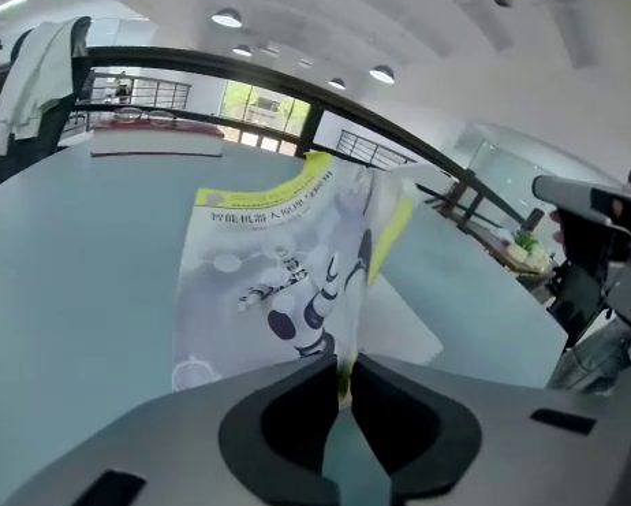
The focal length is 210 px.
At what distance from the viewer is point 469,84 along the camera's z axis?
2.678m

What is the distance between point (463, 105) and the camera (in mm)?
2905

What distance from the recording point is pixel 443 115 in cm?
339.0

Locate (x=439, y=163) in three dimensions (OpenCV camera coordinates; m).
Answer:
(0.698, -0.527, 1.000)

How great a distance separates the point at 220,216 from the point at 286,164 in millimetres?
380

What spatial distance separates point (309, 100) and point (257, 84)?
209 mm

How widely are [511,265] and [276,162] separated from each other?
1115 mm

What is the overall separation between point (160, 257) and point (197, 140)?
35.1cm

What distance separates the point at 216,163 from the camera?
15.23 inches

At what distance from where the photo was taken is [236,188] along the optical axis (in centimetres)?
31.7

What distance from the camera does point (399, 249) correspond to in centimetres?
32.1

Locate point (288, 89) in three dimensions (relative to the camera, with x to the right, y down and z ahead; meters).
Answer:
(-0.118, -0.623, 0.673)

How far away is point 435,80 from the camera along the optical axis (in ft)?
10.904

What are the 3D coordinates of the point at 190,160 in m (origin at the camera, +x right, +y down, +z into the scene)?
(-0.248, -0.179, 0.361)

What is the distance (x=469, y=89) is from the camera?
271.0 centimetres

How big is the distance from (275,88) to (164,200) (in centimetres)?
70.4

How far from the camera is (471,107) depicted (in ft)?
9.053
